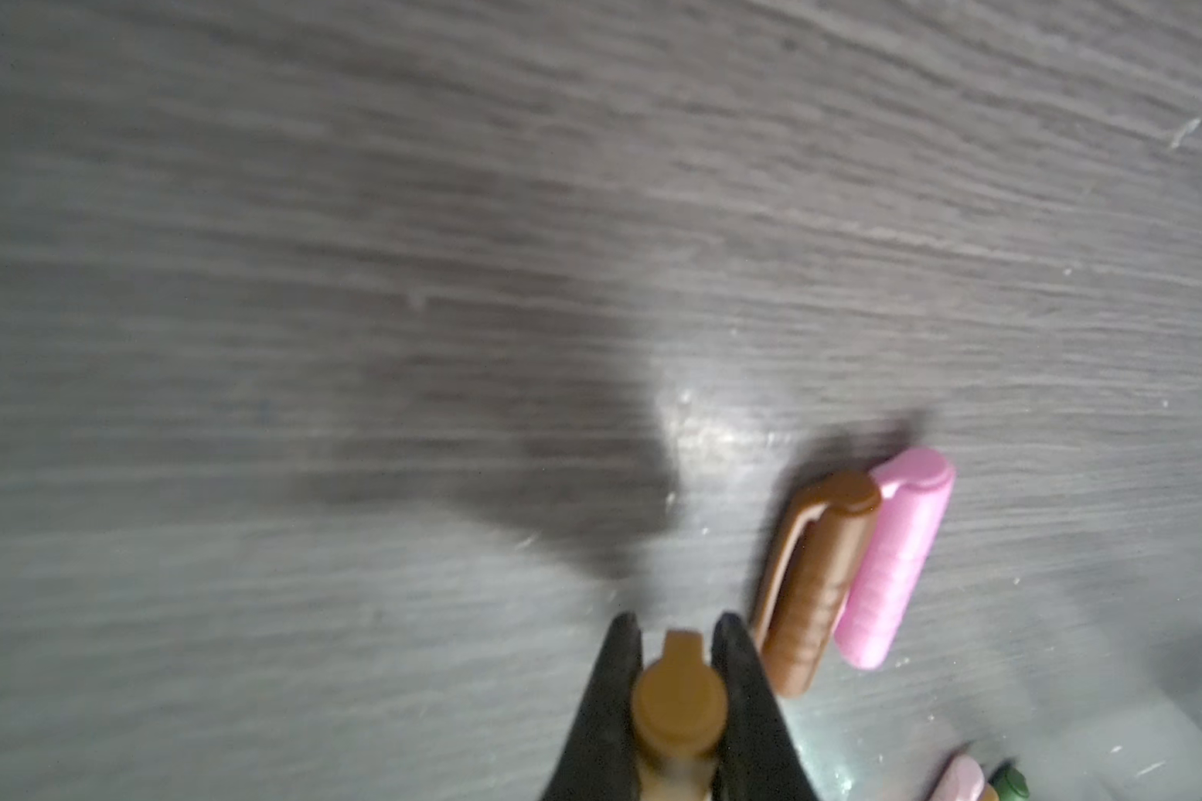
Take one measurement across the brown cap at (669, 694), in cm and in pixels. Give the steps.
Actual size ≈ 1.3 cm
Edge pixels: (632, 696), (726, 692)
Size in pixels = √((726 - 632)² + (696 - 692)²) = 94 px
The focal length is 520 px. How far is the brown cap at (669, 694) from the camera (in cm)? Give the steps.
Depth = focal length · actual size / size in pixels = 520 · 1.3 / 94 = 7.2 cm
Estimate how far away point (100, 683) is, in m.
0.080
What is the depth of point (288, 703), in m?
0.094
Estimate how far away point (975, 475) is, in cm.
12.6
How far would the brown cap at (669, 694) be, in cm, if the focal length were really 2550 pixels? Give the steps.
Depth = focal length · actual size / size in pixels = 2550 · 1.3 / 94 = 35.3 cm
